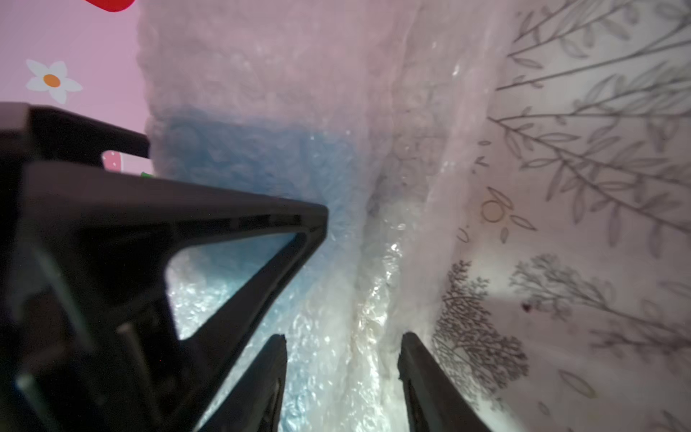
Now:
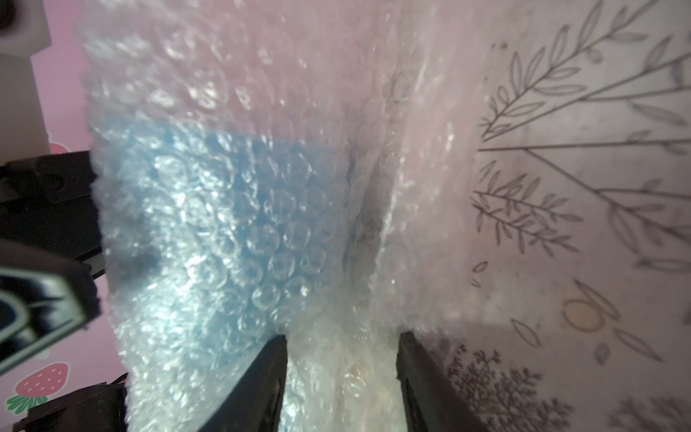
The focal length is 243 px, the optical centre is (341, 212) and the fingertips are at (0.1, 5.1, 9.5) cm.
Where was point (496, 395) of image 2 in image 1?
[444, 286]
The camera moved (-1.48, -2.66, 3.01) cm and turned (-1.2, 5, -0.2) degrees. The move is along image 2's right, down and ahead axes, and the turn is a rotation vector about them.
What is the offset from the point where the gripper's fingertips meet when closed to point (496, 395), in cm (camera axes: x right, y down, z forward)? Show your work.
In image 1: (444, 286)
Lens distortion: small
Corrected for the turn = (444, 286) rotated by (1.2, -5, 0.2) degrees = (419, 279)
Parallax in y = 279 - 395 = -116 px
Pixels from centre = 279 - 212 = 67 px
Depth = (focal length * move down - pixels from centre * move ahead) / parallax = (243 * (-2.66) - 67 * 3.01) / (-116) = (-646.38 - 201.67) / (-116) = -848.05 / (-116) = 7.3 cm
Right of the camera ~ 4.7 cm
Down from the camera ~ 5.2 cm
From the fingertips = (right, down, depth) - fingertips = (4.7, 5.2, 7.3) - (0.1, 5.1, 9.5) = (4.6, 0.1, -2.2) cm
Is that point where the fingertips would close? maybe
